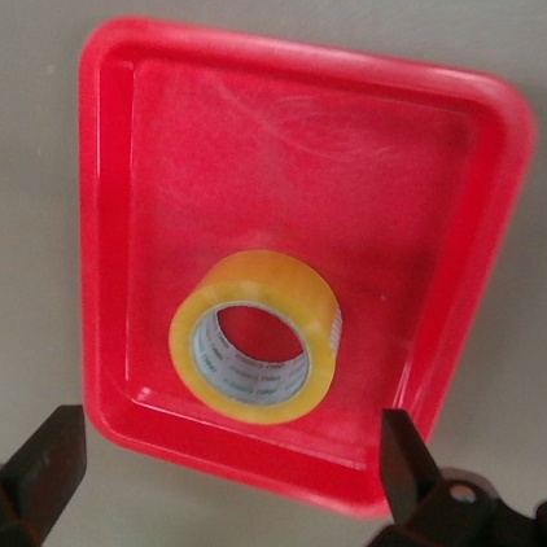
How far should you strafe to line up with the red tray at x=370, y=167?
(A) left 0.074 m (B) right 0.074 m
(B) right 0.074 m
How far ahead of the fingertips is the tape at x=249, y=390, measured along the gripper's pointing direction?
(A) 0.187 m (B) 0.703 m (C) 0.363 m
(A) 0.187 m
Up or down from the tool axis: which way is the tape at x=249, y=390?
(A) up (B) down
(B) down
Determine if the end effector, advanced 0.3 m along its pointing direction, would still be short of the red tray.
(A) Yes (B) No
(B) No
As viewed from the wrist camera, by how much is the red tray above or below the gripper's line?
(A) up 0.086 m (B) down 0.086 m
(A) up 0.086 m
